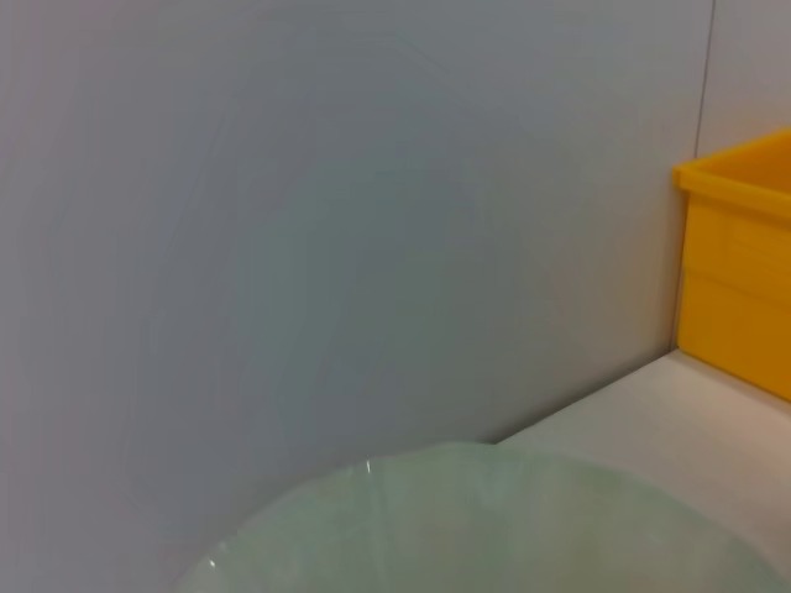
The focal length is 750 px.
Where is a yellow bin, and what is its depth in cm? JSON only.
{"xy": [734, 324], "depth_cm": 42.4}
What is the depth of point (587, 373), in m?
0.43
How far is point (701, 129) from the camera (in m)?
0.41
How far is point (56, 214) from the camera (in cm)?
23.9
